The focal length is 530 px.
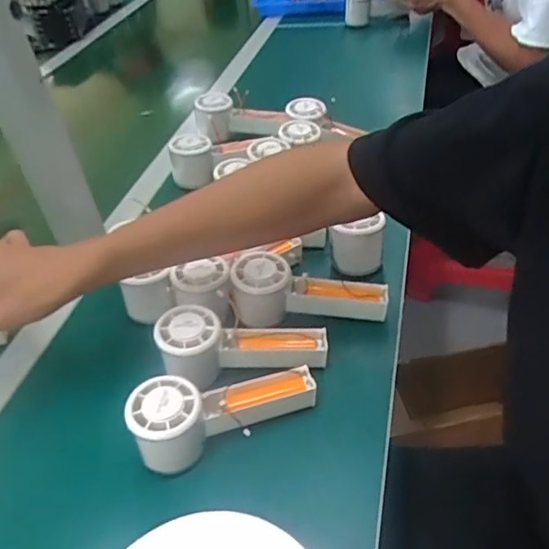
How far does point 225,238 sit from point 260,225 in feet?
0.096

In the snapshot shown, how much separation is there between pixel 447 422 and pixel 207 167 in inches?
23.93

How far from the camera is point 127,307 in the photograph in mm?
525

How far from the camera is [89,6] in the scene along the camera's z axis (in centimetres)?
120.1

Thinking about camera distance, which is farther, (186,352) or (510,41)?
(510,41)

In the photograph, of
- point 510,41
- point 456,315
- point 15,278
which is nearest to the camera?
point 15,278

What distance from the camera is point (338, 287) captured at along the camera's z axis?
511 millimetres

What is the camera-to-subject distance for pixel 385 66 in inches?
41.70

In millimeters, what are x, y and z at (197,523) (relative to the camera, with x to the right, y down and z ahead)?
(-55, 177, 376)

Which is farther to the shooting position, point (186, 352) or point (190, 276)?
point (190, 276)

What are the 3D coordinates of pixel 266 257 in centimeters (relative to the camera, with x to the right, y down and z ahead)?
(-0.8, -1.6, 51.7)

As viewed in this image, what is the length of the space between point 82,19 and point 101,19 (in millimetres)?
51

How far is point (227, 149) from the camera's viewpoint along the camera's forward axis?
0.725 metres

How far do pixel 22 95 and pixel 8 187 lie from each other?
0.575 metres

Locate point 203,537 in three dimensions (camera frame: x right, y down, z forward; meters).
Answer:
(-0.049, 0.183, 0.367)

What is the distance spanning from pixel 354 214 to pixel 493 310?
43.45 inches

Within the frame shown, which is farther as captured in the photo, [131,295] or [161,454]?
[131,295]

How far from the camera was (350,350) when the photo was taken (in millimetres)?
505

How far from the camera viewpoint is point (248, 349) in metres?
0.471

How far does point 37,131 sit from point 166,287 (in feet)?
0.703

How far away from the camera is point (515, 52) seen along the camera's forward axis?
40.35 inches

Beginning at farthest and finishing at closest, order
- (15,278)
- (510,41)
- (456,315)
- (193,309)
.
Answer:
(456,315)
(510,41)
(193,309)
(15,278)

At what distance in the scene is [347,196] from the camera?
40.8 cm
